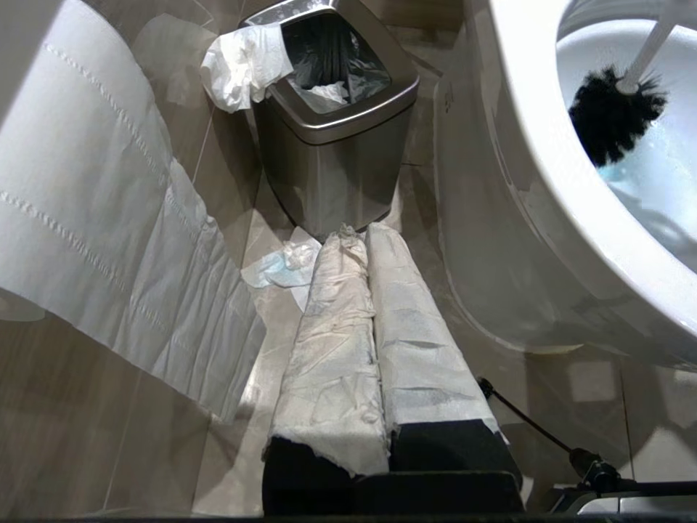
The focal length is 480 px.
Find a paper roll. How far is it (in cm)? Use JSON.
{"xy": [24, 193], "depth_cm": 14.6}
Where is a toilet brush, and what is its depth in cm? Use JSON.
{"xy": [618, 104], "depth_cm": 56.7}
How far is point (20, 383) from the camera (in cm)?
29.2
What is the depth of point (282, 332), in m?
0.748
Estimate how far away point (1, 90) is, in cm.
14.3
